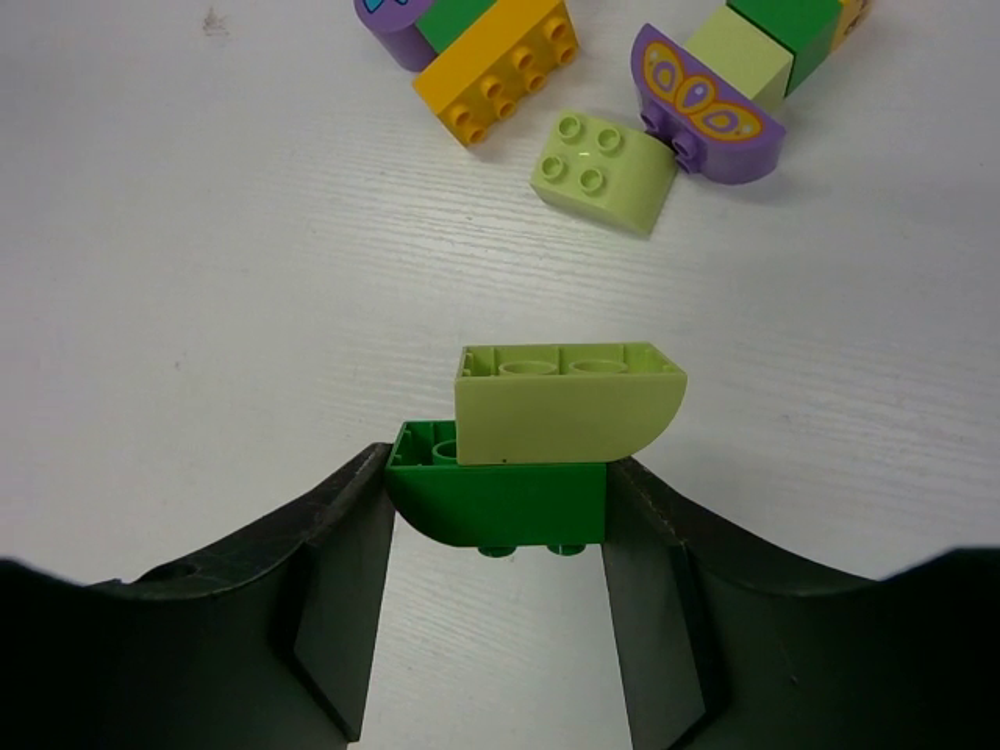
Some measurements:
Operator: Which one's nearer, the yellow-orange brick located at x=502, y=61 or the dark green lego located at x=494, y=508?
Robot: The dark green lego
Operator: What distance separates the light green lego located at x=536, y=402 from the camera? [centimeters]
Robot: ~12.6cm
Operator: What is the real-world size of the light green lego located at x=536, y=402 at its longest? [centimeters]
Robot: ~4.6cm
